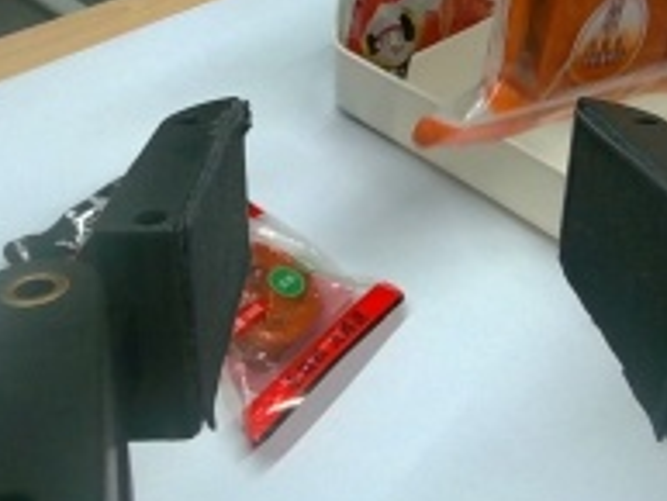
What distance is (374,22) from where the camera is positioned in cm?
42.8

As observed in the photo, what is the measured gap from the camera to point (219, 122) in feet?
0.354

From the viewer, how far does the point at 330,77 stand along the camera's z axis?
1.691ft

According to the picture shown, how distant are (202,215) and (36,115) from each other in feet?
1.313

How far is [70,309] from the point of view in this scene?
75 mm

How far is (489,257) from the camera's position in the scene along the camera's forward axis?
0.403m

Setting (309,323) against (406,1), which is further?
(406,1)

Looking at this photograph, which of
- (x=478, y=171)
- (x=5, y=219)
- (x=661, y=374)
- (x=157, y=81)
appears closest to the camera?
(x=661, y=374)

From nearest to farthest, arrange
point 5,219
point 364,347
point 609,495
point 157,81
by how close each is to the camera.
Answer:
1. point 609,495
2. point 364,347
3. point 5,219
4. point 157,81

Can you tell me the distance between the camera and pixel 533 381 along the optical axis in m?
0.349

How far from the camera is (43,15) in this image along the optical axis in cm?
179.5

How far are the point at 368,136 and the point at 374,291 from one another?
5.49 inches

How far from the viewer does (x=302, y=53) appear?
535 millimetres

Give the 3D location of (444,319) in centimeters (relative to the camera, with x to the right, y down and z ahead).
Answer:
(5.4, 3.3, 37.0)

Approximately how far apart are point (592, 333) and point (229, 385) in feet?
0.589

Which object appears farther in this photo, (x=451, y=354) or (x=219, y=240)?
(x=451, y=354)

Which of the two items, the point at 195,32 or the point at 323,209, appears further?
the point at 195,32

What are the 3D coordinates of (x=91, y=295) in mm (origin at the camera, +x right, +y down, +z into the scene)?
(-24, 4, 77)

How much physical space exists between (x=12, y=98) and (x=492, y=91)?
1.026ft

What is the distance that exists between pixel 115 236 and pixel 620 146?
0.203 feet

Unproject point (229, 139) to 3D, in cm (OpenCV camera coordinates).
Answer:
(-1.4, -1.5, 10.4)

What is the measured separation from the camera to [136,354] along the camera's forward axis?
0.086 m

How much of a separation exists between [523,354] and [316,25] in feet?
1.050
